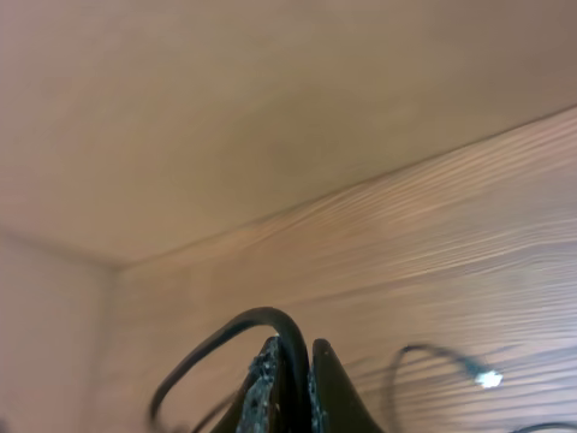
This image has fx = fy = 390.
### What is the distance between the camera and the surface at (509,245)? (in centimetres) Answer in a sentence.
In this image, the depth of the surface at (509,245) is roughly 43.2 cm.

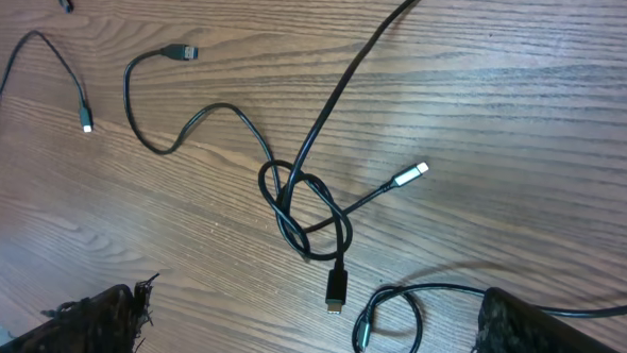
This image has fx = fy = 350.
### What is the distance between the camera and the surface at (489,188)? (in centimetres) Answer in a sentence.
In this image, the depth of the surface at (489,188) is roughly 26.2 cm.

